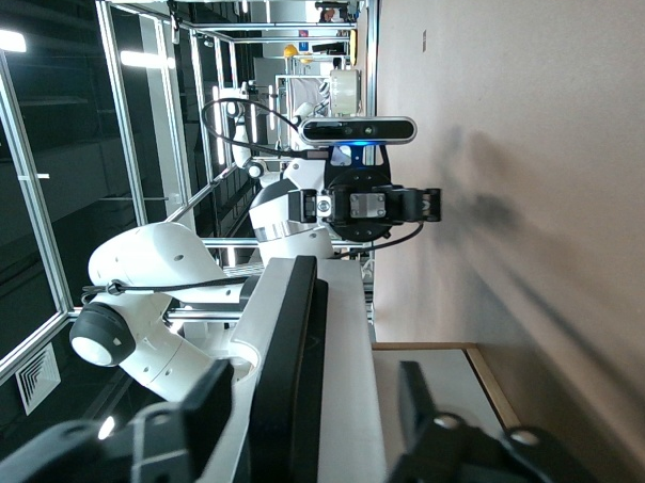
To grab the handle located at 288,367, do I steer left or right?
Left.
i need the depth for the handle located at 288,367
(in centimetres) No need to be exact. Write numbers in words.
Seventeen centimetres.
